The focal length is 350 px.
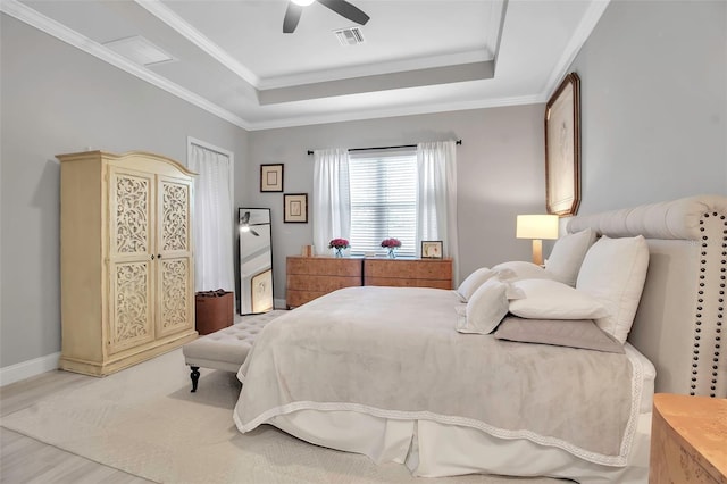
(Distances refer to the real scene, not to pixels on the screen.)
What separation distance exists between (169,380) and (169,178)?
186 centimetres

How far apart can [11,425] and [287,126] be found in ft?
14.1

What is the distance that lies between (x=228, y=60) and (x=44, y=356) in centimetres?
326

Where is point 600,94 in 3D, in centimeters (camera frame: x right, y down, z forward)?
(174, -108, 261)

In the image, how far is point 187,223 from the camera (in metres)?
3.70

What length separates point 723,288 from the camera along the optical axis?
4.21 ft

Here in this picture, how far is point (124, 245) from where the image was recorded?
300 cm

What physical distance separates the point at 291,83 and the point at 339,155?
1.08 m

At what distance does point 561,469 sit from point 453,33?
3536mm

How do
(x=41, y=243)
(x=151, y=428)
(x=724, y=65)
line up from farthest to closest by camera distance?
(x=41, y=243) > (x=151, y=428) > (x=724, y=65)

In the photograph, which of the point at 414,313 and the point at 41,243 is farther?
the point at 41,243

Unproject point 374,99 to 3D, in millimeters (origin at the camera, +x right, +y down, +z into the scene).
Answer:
(133, -1757, 4375)

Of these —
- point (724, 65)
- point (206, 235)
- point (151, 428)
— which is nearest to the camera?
point (724, 65)

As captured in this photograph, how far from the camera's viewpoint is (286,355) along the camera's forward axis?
6.11 feet

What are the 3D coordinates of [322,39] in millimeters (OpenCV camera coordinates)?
(-407, -1992, 3486)

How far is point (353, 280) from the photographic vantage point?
4.53m

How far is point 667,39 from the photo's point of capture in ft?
5.90

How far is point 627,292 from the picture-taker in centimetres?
163

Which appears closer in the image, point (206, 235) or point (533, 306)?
point (533, 306)

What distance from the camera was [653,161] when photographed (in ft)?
6.35

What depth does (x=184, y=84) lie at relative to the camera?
3996mm

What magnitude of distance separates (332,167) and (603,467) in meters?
4.25

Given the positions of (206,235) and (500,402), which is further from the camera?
(206,235)
